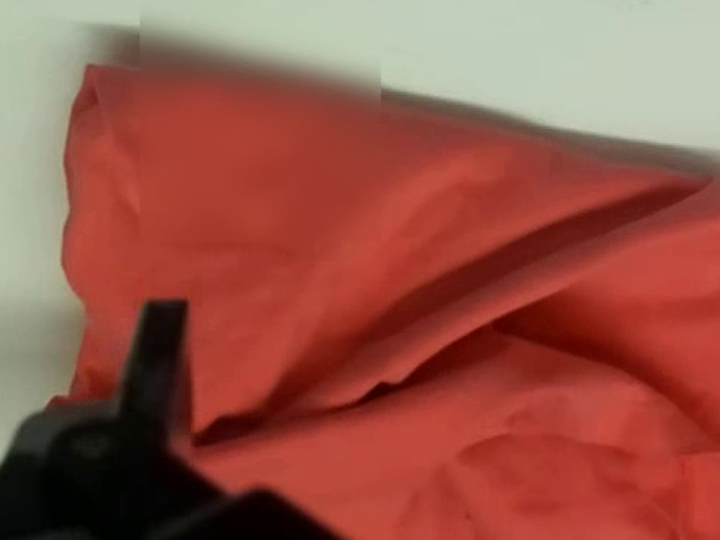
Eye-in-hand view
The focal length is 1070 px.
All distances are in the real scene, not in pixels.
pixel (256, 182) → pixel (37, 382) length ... 14.5 cm.
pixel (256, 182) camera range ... 37.4 cm.
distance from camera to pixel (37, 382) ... 44.4 cm.
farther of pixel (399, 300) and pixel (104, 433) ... Pixel (399, 300).
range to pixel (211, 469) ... 37.6 cm.
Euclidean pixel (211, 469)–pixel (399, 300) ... 9.0 cm.
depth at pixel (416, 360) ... 37.8 cm.
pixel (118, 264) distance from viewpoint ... 37.3 cm.
